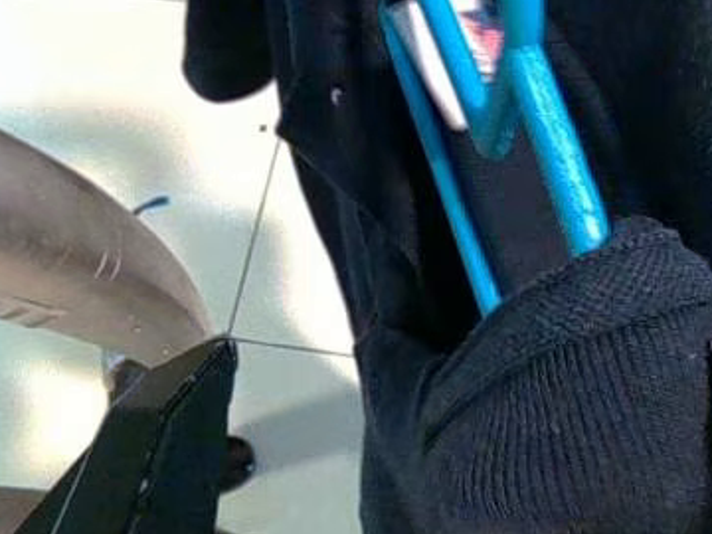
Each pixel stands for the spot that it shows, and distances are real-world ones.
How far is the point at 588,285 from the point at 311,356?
2.910 ft

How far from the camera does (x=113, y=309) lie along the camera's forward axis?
1.681ft

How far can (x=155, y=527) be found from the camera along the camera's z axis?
82 mm

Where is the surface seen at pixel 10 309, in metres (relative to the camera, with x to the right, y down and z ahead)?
(-0.200, 0.025, 0.477)

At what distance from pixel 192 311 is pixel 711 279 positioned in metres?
0.503

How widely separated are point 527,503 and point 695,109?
6.0 centimetres

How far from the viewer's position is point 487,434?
3.98 inches

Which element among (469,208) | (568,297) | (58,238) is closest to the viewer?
(568,297)

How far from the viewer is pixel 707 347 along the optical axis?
0.319ft

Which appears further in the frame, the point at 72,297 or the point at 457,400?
the point at 72,297

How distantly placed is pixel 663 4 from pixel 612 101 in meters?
0.022

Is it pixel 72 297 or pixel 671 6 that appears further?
pixel 72 297

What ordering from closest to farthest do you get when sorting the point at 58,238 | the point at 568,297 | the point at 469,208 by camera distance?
the point at 568,297 < the point at 469,208 < the point at 58,238

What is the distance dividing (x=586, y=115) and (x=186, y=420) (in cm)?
8.9

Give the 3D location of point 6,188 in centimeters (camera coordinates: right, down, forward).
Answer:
(-18.1, -4.1, 42.6)

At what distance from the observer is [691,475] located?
94 mm

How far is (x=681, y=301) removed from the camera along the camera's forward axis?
98 mm

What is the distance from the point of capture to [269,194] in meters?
1.072

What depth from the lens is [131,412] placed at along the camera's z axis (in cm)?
9.2

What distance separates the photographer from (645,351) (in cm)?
9.6

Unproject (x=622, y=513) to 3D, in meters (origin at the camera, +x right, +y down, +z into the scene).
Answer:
(0.034, 0.031, 0.100)
